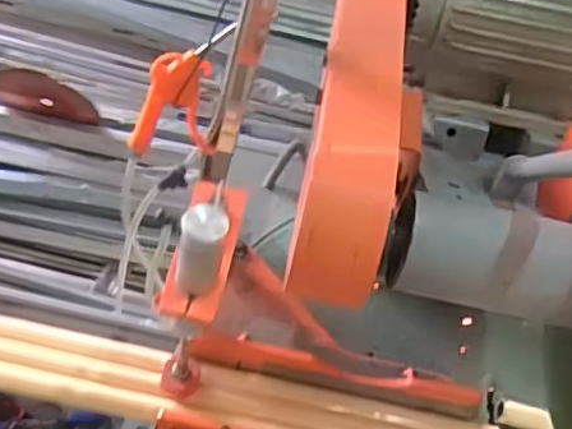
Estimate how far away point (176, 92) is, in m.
0.71
